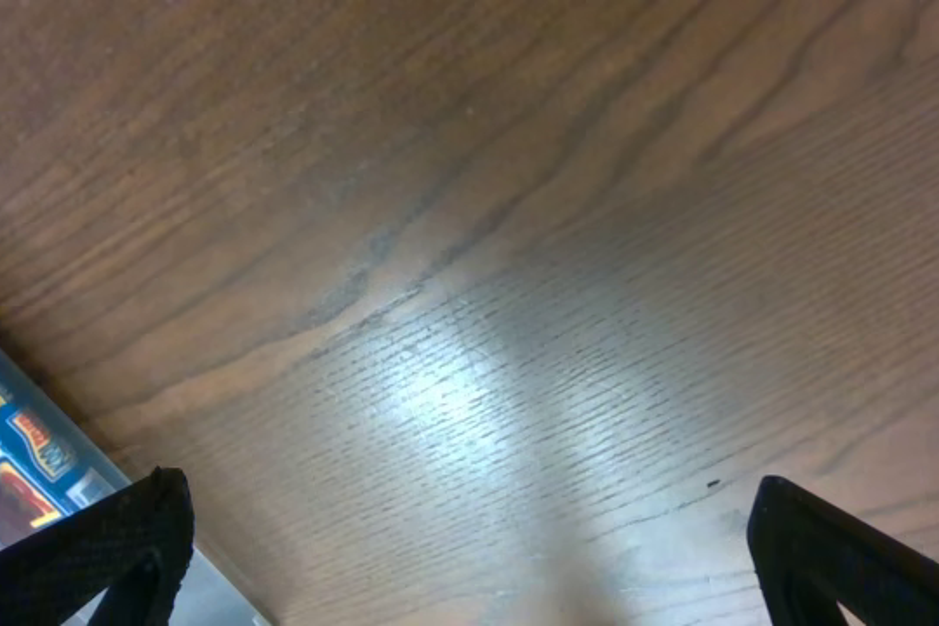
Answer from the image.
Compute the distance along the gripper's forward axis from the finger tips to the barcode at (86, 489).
The barcode at (86, 489) is 0.126m ahead.
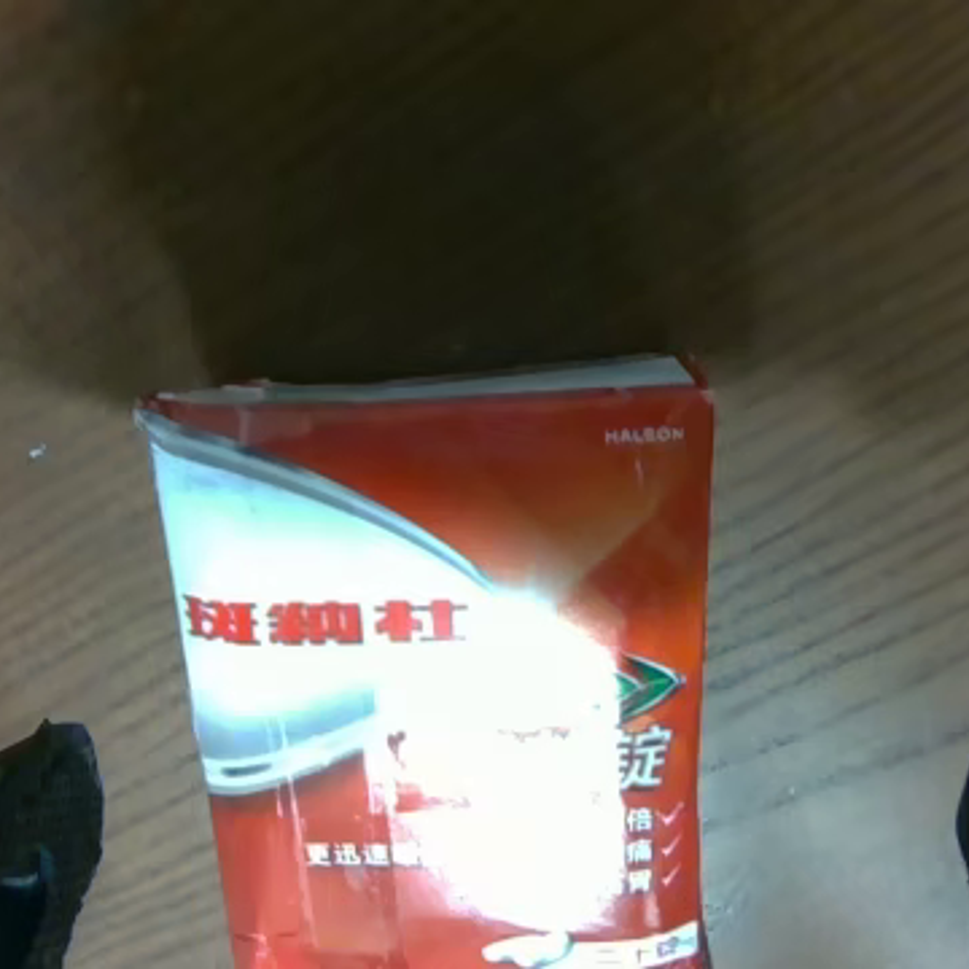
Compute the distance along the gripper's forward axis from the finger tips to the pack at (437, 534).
The pack at (437, 534) is 0.021m ahead.
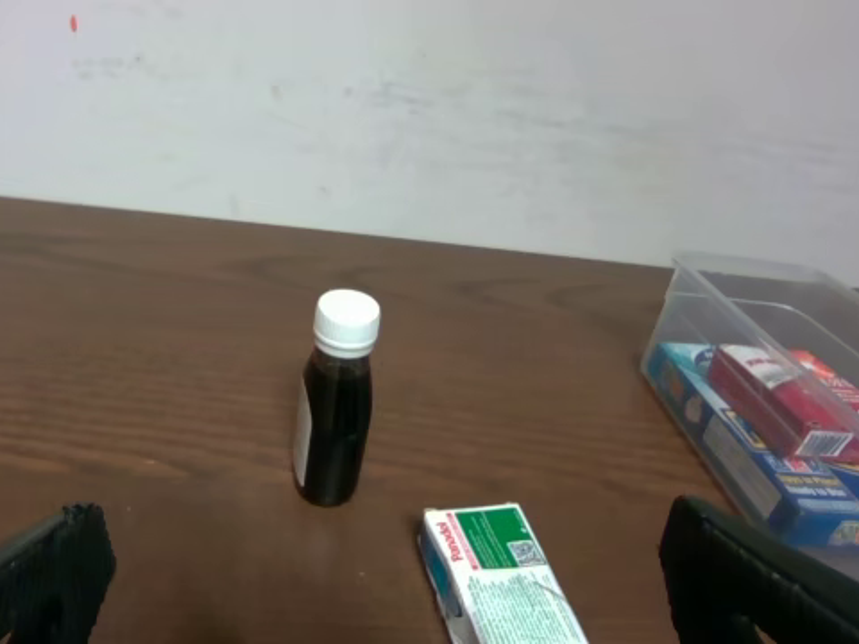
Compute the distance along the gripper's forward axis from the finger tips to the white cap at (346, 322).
The white cap at (346, 322) is 0.162m ahead.
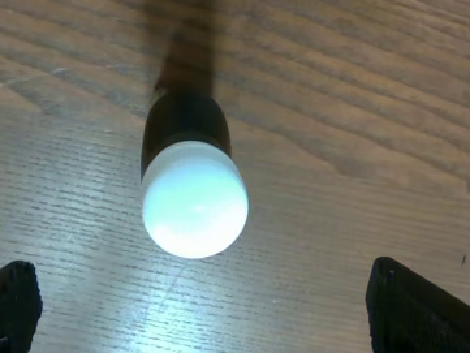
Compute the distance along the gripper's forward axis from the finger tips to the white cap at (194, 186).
The white cap at (194, 186) is 0.024m ahead.
